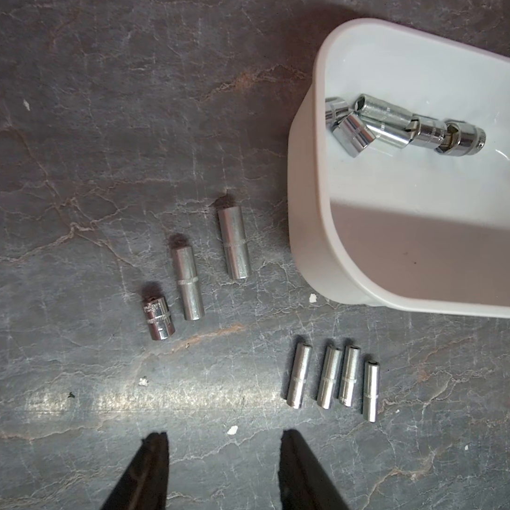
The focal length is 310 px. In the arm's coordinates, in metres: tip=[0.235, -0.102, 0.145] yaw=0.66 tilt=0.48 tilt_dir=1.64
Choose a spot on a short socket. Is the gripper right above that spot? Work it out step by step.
Short socket: pixel (156, 308)
Where the gripper would land: (171, 334)
Error right in the image ≈ -0.010 m
Error up in the image ≈ 0.018 m
Image right, in the arm's axes = (cos(yaw), sin(yaw)) = (cos(0.66), sin(0.66)) = (0.790, 0.613)
Image up, in the arm's axes = (-sin(yaw), cos(yaw)) = (-0.613, 0.790)
Move = error right × image right + error up × image up = -0.010 × (0.790, 0.613) + 0.018 × (-0.613, 0.790) = (-0.019, 0.008) m
Goal = tip + move = (0.235, -0.102) + (-0.019, 0.008) = (0.216, -0.094) m
Length of the move = √((-0.019)² + 0.008²) = 0.021 m
Lined up (within 0.02 m)? 0.021 ≥ 0.02, so no
